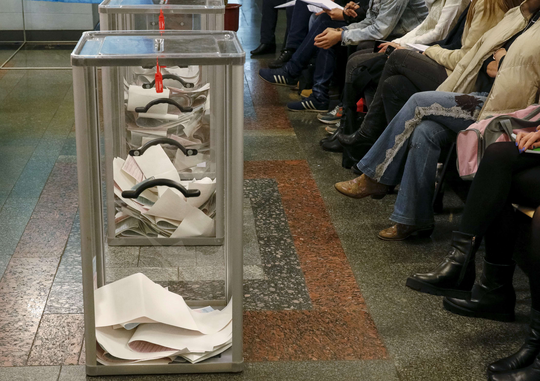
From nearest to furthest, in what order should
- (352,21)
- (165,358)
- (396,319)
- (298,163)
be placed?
(165,358)
(396,319)
(298,163)
(352,21)

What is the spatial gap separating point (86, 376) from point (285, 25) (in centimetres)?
691

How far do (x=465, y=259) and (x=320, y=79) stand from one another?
2617mm

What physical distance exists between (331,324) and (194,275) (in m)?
0.53

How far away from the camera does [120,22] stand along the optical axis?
2.18 meters

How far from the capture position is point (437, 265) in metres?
2.18

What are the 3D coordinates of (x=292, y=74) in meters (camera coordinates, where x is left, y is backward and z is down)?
(-0.19, -4.98, -0.97)

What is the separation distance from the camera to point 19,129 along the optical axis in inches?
154

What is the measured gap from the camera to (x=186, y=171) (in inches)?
74.9

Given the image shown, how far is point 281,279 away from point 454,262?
26.1 inches

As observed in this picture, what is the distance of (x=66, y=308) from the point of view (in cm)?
209

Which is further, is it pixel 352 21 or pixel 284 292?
pixel 352 21

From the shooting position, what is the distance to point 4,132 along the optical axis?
3.86 metres

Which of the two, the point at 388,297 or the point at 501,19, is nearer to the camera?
the point at 388,297

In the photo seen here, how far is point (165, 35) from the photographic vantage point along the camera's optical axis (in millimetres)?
1673

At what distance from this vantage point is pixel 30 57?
5.74 m

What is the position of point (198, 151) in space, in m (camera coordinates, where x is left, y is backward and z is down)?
(0.24, -2.02, -0.13)

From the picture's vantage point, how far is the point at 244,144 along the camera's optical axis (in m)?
3.81

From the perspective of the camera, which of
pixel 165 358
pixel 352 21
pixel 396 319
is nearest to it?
pixel 165 358

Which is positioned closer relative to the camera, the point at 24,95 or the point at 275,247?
the point at 275,247

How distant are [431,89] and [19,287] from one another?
6.70 ft

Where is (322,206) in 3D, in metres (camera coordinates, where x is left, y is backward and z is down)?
(-0.26, -2.98, 0.08)

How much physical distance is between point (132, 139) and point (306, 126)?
234 cm
